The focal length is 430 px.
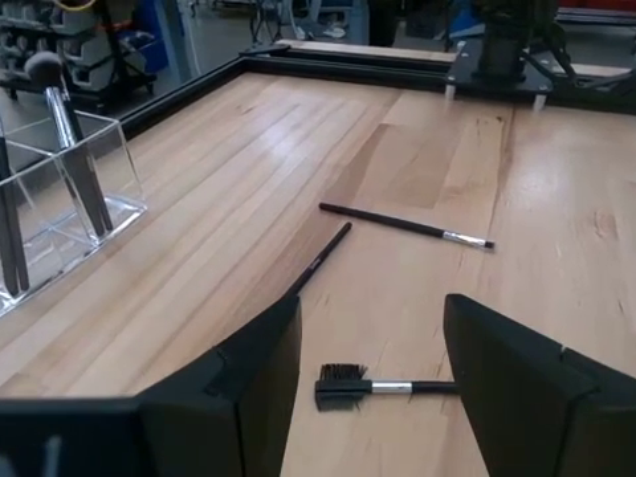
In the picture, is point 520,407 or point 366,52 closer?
point 520,407

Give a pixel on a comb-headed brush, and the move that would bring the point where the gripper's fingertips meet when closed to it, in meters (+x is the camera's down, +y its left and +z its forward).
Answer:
[372,388], offset (0.059, -0.014, 0.114)

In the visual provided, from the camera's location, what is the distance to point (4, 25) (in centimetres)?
259.8

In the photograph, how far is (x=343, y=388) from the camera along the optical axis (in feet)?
0.73

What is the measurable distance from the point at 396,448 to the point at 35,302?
0.813ft

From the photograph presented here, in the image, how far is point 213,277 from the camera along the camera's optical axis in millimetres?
300

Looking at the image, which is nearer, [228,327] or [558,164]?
[228,327]

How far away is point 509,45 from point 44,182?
1.637 feet

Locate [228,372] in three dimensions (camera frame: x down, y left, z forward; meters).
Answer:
(0.021, 0.014, 0.067)

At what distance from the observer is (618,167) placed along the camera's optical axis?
0.39 m

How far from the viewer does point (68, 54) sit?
2.52 m

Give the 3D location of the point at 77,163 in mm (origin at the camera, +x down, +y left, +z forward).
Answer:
(-52, 168, 306)

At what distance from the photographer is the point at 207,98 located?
0.57 m

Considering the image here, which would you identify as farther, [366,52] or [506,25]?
[366,52]

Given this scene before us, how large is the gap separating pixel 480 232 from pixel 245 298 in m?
0.18

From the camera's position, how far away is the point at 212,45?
11.209 feet

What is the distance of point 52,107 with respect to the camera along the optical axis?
0.32 m

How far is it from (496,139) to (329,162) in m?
0.18
